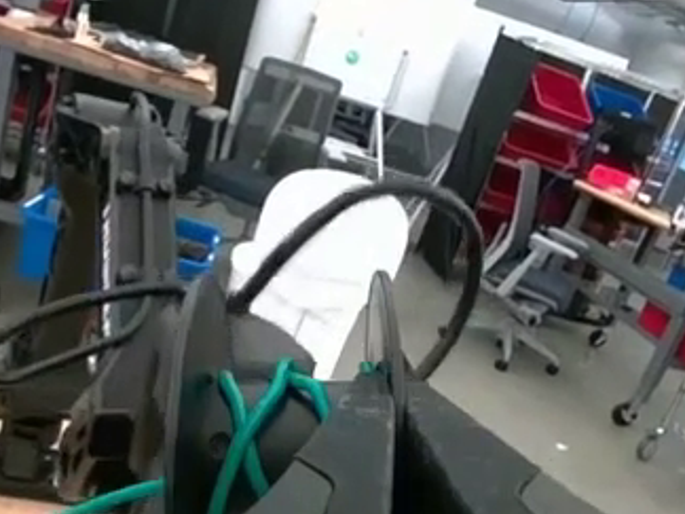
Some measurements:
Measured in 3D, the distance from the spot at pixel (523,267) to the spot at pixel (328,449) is 359.2 centimetres.
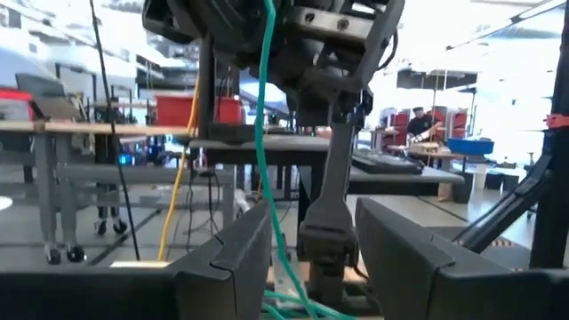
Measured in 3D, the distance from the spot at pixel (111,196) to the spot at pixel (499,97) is 508.7 centimetres.
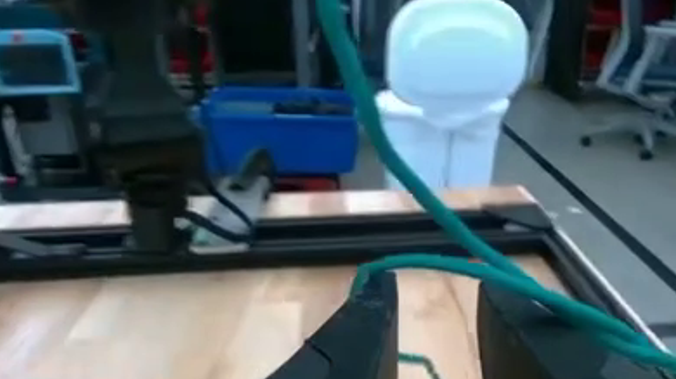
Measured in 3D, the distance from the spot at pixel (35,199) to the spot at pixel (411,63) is 167.3 centimetres.
